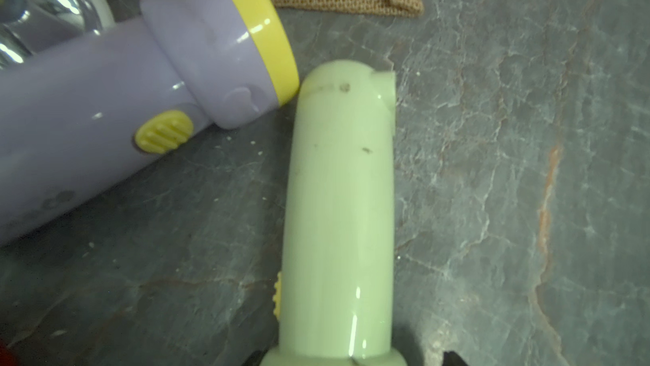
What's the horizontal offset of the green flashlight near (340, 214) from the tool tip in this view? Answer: left: 0.4 centimetres
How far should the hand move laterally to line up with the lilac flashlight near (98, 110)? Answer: left: 7.1 centimetres
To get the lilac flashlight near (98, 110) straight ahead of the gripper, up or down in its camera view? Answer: up
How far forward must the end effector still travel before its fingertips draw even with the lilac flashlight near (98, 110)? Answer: 1.5 centimetres
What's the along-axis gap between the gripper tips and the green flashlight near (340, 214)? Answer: 0.7 centimetres
